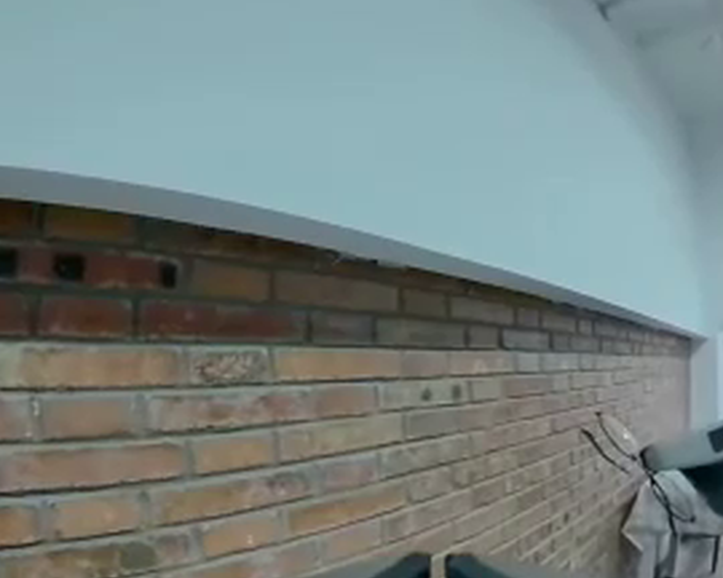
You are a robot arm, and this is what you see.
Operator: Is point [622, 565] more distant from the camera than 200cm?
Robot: No
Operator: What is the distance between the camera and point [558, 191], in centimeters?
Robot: 89.1cm
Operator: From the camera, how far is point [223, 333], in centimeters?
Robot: 54.2cm
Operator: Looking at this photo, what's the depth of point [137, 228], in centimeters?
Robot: 49.9cm
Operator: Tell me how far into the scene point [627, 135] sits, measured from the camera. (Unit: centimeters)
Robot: 137.0cm
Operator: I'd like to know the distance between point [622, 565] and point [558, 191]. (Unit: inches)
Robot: 61.2in
